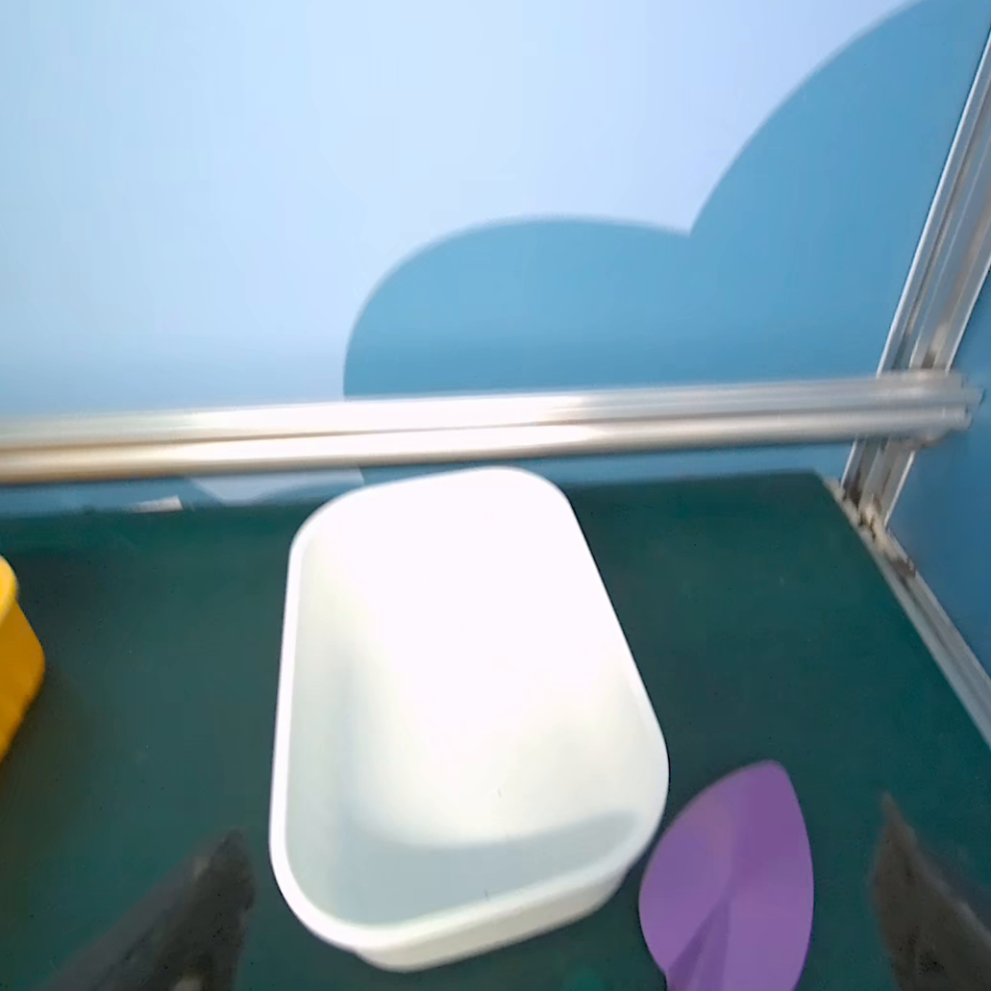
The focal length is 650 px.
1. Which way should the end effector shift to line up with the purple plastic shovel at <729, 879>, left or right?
My answer: right.
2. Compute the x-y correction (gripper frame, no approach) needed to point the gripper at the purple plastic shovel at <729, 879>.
Go 81 mm right and 191 mm down.
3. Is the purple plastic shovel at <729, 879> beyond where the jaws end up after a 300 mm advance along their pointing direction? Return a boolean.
False
